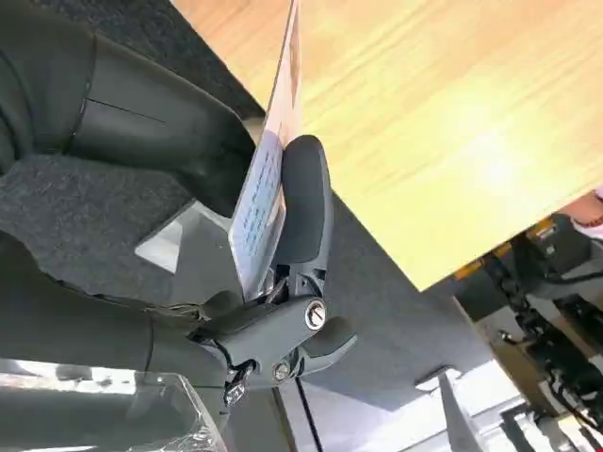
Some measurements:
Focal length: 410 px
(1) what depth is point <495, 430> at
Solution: About 474.2 centimetres from the camera.
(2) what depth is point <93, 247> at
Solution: About 125.3 centimetres from the camera.
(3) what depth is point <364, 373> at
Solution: About 279.9 centimetres from the camera.
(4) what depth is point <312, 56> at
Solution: About 26.9 centimetres from the camera.
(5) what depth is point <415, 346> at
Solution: About 273.5 centimetres from the camera.
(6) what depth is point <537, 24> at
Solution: About 31.1 centimetres from the camera.
